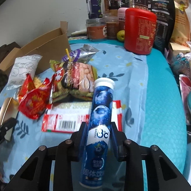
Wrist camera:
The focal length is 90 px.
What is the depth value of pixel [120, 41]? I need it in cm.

Roughly 32.0cm.

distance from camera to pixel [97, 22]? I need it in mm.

Roughly 270mm.

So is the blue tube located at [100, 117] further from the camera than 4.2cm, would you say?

Yes.

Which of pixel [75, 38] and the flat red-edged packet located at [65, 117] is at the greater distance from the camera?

Pixel [75, 38].

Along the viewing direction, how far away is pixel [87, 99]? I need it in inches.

Roughly 6.0in.

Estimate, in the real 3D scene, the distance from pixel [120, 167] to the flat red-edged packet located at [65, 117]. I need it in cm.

Roughly 11.2cm.

